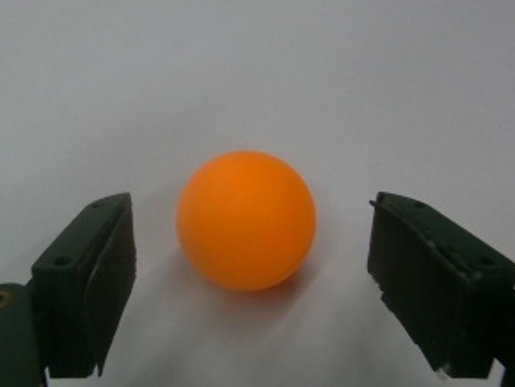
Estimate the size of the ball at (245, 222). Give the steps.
Actual span ~ 3.8 cm
Edge pixels: (245, 151), (245, 292)
Span in pixels = 292 - 151 = 141 px
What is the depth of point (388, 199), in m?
0.090
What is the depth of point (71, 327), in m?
0.067
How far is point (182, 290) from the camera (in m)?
0.121
